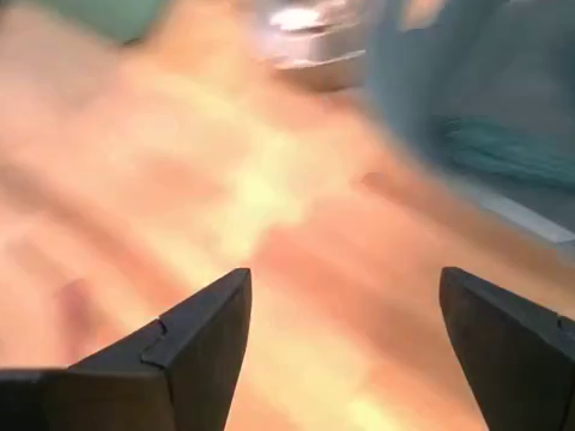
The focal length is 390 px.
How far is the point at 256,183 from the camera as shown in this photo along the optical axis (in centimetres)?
31.7

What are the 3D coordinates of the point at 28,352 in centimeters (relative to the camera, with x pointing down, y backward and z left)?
(13.2, -38.8, 24.9)

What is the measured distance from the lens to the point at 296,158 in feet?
1.005

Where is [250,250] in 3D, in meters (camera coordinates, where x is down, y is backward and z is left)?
(0.028, -0.310, 0.028)

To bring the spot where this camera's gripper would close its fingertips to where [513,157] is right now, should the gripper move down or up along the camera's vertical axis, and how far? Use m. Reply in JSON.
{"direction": "up", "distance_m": 0.056}

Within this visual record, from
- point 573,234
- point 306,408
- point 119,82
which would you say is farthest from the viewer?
point 119,82

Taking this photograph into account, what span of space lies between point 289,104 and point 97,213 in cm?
21.2

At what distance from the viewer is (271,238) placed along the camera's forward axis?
11.97 inches

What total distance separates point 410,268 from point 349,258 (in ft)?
0.143

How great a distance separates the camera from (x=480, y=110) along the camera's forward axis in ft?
0.830

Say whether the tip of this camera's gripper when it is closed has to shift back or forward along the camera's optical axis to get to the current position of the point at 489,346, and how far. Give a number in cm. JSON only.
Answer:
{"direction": "back", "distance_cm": 3.0}

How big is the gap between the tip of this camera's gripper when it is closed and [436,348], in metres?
0.172

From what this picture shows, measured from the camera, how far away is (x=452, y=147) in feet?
0.842

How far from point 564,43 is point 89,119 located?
416 millimetres

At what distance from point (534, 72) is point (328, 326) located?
0.722ft

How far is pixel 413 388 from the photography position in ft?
0.809

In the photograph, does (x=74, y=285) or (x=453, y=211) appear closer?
(x=453, y=211)

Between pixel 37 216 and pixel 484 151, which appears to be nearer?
pixel 484 151

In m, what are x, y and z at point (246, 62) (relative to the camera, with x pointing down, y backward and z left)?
(-0.133, -0.340, 0.035)

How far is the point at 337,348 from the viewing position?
0.271 meters

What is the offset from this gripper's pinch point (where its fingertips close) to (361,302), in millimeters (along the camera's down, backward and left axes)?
(42, -161, -33)

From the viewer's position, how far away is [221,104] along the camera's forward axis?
1.128 feet

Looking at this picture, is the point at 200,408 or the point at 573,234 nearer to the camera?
the point at 200,408

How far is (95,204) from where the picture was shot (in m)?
0.385

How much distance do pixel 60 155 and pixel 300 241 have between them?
11.18 inches

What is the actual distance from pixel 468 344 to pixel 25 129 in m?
0.501

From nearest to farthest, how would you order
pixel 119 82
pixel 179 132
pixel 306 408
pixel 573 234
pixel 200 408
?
pixel 200 408, pixel 573 234, pixel 306 408, pixel 179 132, pixel 119 82
